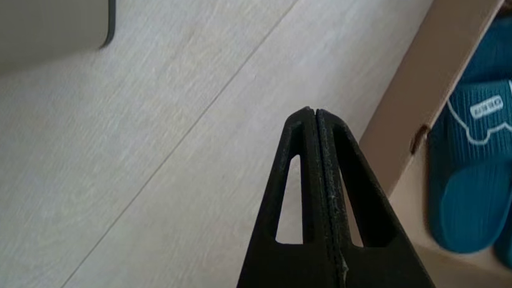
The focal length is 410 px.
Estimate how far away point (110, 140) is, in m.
0.477
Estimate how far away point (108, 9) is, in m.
0.420
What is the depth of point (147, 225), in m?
0.513
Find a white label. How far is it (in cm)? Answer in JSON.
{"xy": [488, 105], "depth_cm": 41.1}
